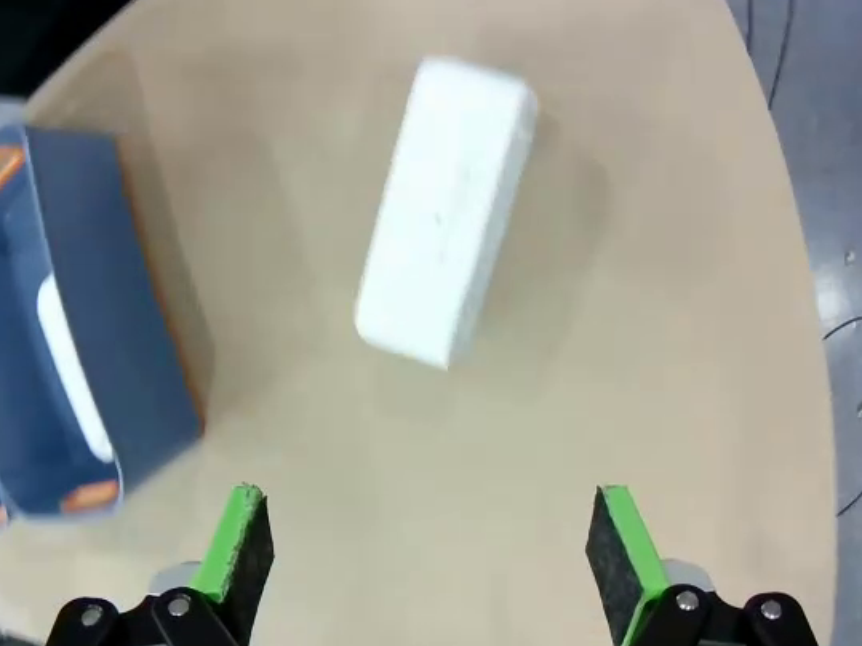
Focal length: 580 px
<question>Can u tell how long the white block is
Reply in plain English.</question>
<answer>It's 13.5 cm long.</answer>
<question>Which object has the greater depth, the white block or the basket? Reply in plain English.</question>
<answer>Farther: the basket</answer>
